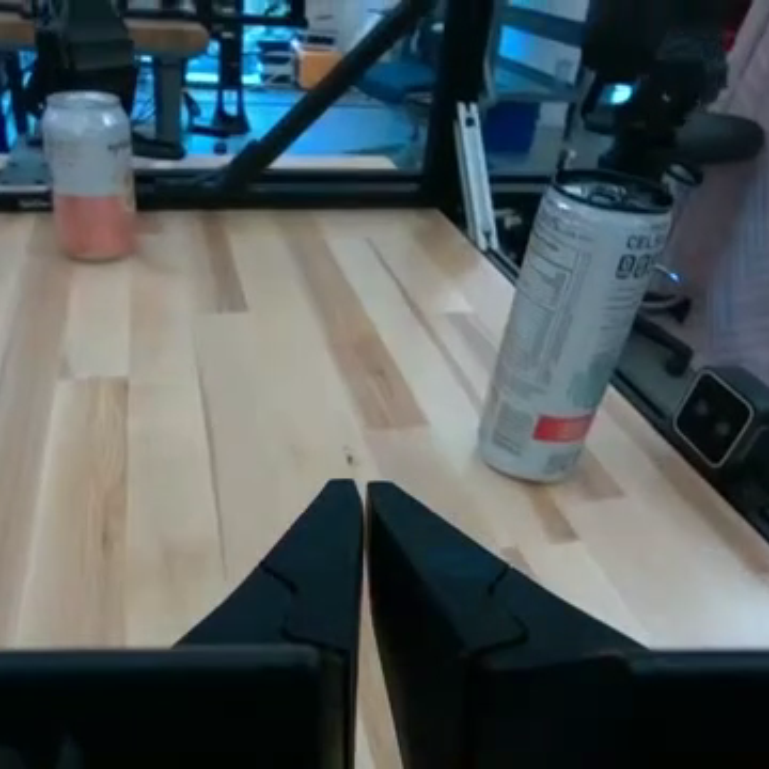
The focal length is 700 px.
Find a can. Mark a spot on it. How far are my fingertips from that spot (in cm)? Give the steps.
Where the fingertips would meet: pixel (360, 512), depth ≈ 11.0 cm
Can: pixel (601, 225), depth ≈ 29.3 cm
Ahead = object depth - fingertip depth = 29.3 - 11.0 = 18.3 cm
Right of the fingertips ≈ 12.0 cm
Down from the fingertips ≈ -9.0 cm
Total distance = sqrt(ahead^2 + right^2 + down^2) = sqrt(18.3^2 + 12.0^2 + (-9.0)^2) = 23.7 cm
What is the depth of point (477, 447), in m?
0.40
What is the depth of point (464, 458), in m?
0.39
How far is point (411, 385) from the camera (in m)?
0.45
